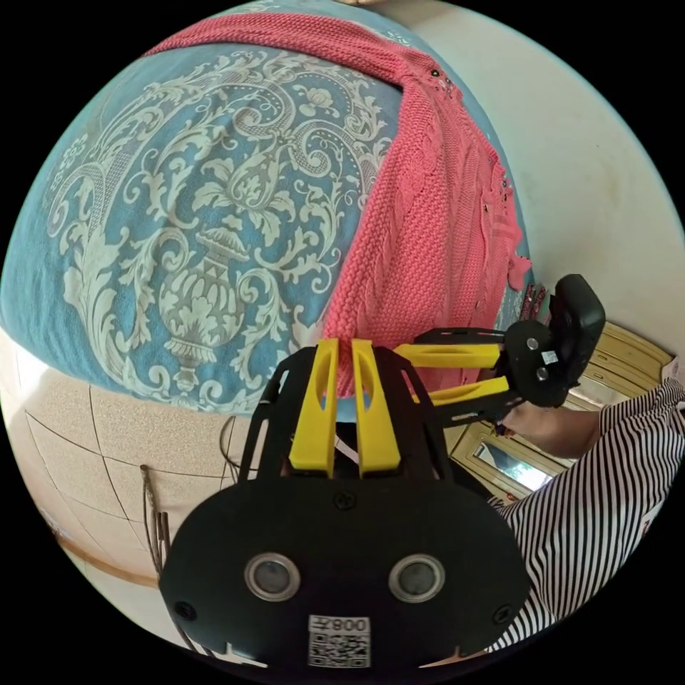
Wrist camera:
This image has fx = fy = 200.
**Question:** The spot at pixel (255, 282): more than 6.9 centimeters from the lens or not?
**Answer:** Yep.

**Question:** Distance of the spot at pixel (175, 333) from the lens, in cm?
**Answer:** Estimated at 12.5 centimeters.

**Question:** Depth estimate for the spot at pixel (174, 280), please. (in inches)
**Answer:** I'd estimate 4.5 inches.

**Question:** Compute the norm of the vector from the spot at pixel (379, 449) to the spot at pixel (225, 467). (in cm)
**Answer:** About 109.2 centimeters.

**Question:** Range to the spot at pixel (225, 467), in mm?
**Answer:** Roughly 786 millimeters from the viewpoint.

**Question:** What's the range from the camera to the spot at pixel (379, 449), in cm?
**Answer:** Roughly 6.6 centimeters from the viewpoint.

